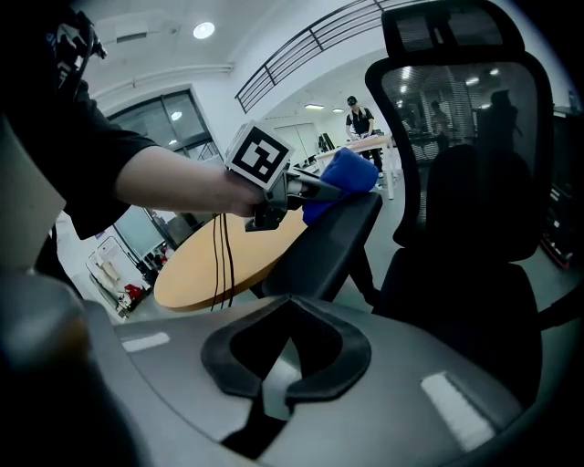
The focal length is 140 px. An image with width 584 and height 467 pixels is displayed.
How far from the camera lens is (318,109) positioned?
4316 mm

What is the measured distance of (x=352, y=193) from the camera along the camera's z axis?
235 mm

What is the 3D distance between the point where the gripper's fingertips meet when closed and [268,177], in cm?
13.1

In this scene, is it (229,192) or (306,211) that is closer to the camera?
(229,192)

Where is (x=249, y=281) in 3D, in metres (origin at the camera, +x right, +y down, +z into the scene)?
(-0.088, 0.112, 0.267)

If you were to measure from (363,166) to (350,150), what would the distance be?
35mm

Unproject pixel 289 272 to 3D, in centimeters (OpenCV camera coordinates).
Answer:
(-0.3, 5.1, 15.2)

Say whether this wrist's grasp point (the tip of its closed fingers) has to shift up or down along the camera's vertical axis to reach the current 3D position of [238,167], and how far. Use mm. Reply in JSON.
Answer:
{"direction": "up", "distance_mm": 125}

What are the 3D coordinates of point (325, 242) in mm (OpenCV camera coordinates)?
(41, 18, 167)

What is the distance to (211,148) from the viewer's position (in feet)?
11.357

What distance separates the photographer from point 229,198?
182mm

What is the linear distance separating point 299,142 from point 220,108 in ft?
11.407

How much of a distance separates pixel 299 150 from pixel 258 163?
6.370 meters

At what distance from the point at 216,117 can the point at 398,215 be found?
497.9 cm

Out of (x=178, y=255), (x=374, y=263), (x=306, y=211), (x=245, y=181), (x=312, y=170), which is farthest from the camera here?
(x=312, y=170)

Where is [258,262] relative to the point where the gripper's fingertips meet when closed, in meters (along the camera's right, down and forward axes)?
(-0.068, 0.024, 0.190)

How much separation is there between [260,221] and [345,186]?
0.516 ft

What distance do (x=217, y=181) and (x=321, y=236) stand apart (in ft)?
0.517

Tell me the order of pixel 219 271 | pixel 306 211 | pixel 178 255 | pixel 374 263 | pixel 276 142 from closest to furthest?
pixel 276 142, pixel 306 211, pixel 219 271, pixel 178 255, pixel 374 263

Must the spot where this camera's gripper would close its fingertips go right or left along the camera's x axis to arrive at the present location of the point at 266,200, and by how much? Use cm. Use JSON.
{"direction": "left", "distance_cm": 2.8}

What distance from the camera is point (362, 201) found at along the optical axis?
209 mm

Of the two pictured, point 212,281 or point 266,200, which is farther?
point 212,281

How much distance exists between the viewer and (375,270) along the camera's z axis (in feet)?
3.050

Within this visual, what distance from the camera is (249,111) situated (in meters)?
3.534

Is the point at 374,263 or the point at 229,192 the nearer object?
the point at 229,192

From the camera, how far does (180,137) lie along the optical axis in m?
2.808

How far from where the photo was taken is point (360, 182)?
8.65 inches
